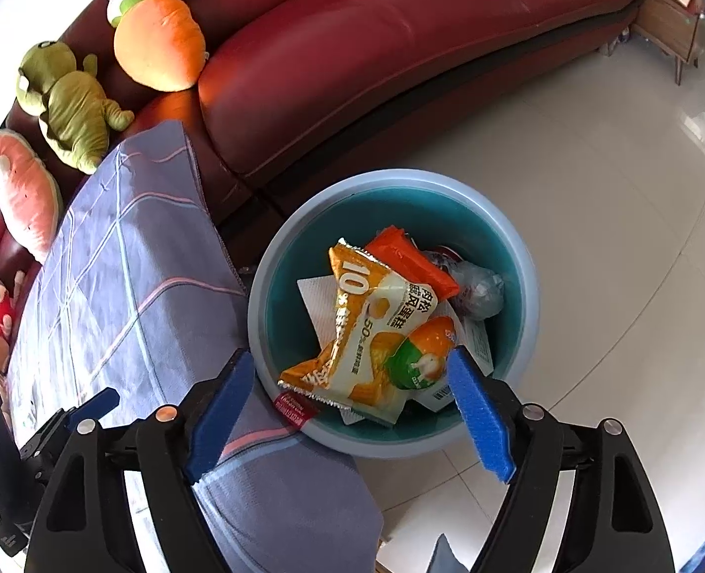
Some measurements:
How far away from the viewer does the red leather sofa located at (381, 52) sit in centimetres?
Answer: roughly 39.7 centimeters
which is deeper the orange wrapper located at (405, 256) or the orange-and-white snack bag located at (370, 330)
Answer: the orange wrapper
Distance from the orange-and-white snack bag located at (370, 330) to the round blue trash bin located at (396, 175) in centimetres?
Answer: roughly 13.7 centimeters
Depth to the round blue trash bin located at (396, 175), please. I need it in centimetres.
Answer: roughly 25.2 centimeters
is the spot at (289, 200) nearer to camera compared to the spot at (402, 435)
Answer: no
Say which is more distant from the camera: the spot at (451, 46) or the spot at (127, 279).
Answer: the spot at (451, 46)
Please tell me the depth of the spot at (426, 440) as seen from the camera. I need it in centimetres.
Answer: roughly 18.6 centimeters
